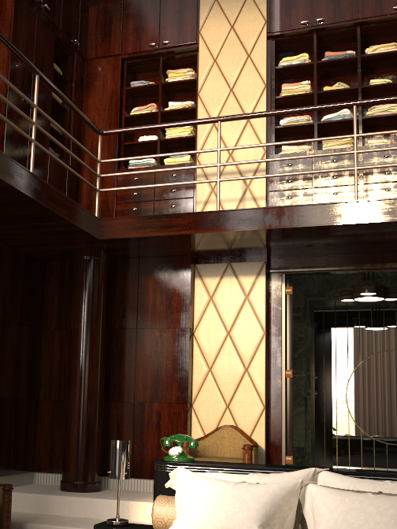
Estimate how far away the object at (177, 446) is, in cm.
350.4
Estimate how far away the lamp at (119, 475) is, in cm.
332.2
